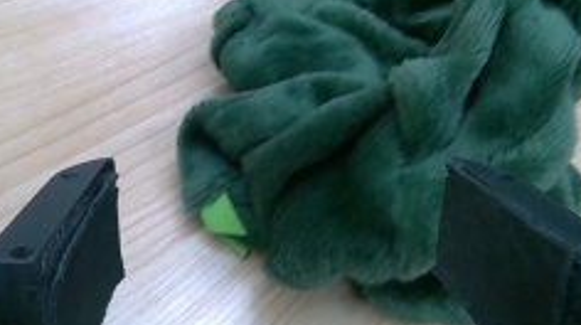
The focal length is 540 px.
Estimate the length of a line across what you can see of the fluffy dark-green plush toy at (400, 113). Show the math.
Actual span ≈ 11.8 cm
Opposite edges: (227, 79), (573, 147)
Apparent span = √((573 − 227)² + (147 − 79)²) = 353 px
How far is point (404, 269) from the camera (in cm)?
15.1
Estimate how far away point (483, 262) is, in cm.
8.8
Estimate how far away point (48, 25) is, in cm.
24.9
